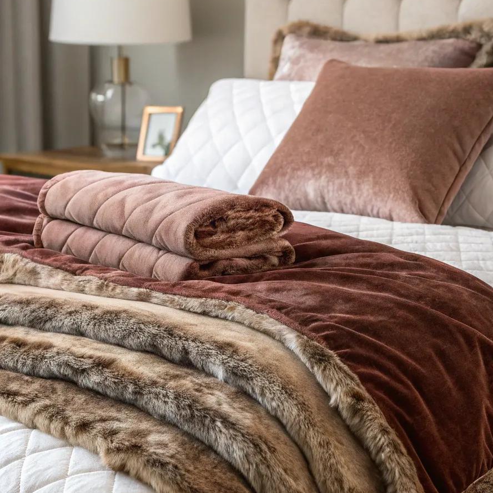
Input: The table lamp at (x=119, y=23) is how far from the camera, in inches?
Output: 156.8 in
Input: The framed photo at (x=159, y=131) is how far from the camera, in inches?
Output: 162.2 in
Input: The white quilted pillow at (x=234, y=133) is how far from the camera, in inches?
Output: 134.2 in
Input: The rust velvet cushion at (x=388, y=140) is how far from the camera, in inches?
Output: 117.5 in
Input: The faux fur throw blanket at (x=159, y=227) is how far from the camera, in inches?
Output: 98.9 in
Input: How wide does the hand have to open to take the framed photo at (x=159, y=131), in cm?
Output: 10.7 cm
